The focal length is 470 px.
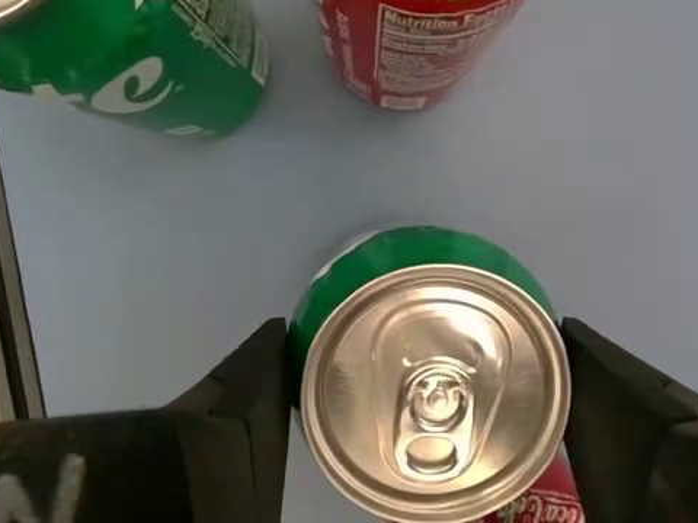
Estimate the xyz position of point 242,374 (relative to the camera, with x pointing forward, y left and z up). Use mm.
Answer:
(76, 17, -18)

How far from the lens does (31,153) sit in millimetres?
206

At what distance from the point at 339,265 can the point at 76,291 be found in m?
0.163

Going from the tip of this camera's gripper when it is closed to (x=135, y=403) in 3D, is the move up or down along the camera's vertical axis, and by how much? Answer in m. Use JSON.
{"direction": "down", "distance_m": 0.044}

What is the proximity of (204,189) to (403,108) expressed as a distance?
3.54 inches

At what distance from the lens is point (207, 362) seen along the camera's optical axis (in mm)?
212

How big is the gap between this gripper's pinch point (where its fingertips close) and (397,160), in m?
0.110

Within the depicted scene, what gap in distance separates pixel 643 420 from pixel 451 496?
4.2cm

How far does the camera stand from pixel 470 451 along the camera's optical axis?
0.091 m

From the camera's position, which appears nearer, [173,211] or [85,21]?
[85,21]

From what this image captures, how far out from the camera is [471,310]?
3.46 inches

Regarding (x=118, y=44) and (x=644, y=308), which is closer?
(x=118, y=44)

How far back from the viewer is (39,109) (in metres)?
0.203

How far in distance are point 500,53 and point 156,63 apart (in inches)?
5.50

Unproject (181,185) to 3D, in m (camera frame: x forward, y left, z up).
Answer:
(0.204, 0.070, 0.032)

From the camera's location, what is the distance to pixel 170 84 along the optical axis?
0.412 feet

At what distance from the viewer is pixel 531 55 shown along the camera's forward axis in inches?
7.53

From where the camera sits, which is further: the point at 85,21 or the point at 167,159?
the point at 167,159

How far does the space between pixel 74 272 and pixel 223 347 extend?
0.071 metres

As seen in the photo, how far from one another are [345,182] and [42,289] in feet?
0.454

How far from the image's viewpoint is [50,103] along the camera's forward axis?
203 millimetres

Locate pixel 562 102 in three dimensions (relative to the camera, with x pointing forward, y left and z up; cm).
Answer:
(19.3, -9.0, 6.7)

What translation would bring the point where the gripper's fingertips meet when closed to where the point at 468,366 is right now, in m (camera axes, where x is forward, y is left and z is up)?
(-0.019, -0.004, -0.001)

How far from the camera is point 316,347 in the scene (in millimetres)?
88

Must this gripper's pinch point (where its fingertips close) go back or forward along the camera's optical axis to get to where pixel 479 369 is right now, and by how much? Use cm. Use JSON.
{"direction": "back", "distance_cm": 1.8}
